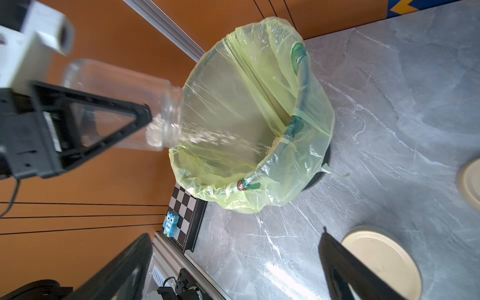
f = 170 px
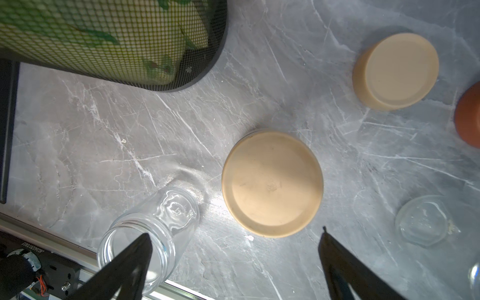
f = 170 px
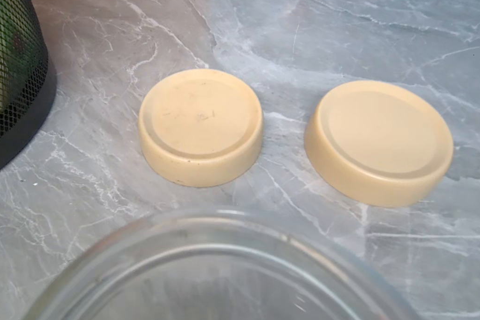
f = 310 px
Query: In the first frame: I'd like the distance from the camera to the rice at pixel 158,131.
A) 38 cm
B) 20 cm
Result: B) 20 cm
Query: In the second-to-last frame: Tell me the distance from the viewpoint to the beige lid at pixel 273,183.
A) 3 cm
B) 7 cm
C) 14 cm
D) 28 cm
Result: C) 14 cm
